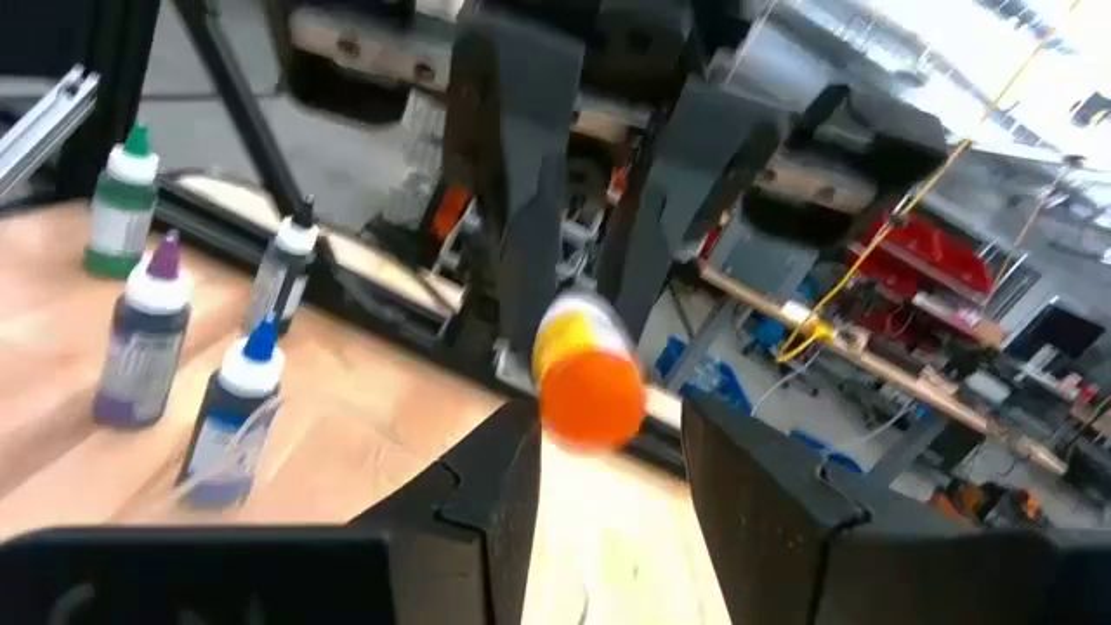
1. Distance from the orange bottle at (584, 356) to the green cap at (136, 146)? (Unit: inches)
17.5in
